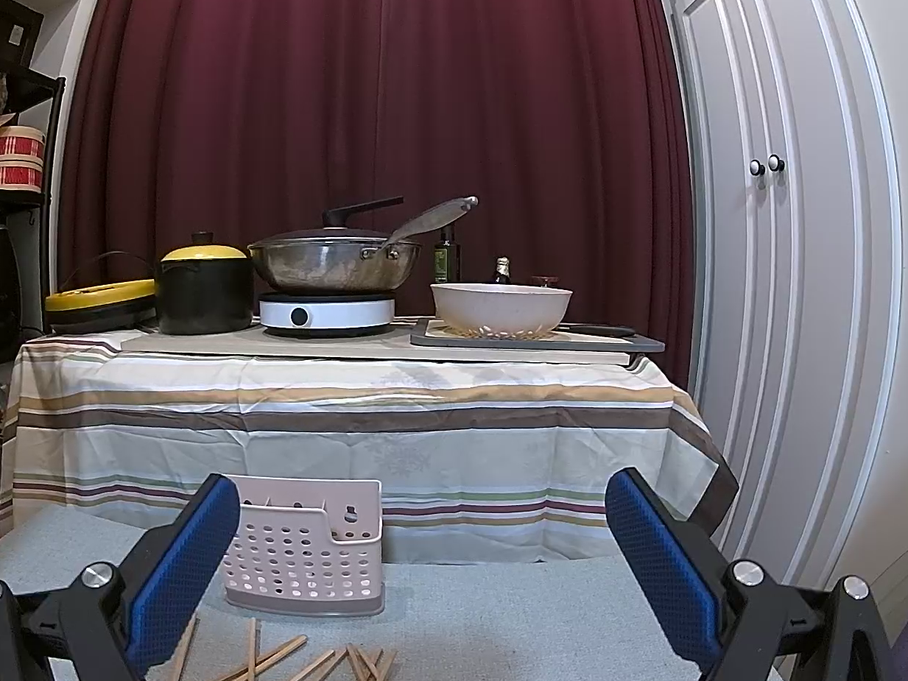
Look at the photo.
To get the striped cloth @ (492, 461) over to the pinkish perforated basket @ (304, 554), would it have to go right or left in the image?
Left
Based on the photo, is the bowl @ (509, 311) narrow enough to grip with fingers that open to 40mm?
Nope
Looking through the camera, how would the black pot @ (205, 282) have to move, left/right, up/down and forward/back, to end up at the striped cloth @ (492, 461)?
503mm right / 282mm down / 168mm back
In this image, would the bowl @ (509, 311) be right or left of the pinkish perforated basket @ (304, 554)?
Right
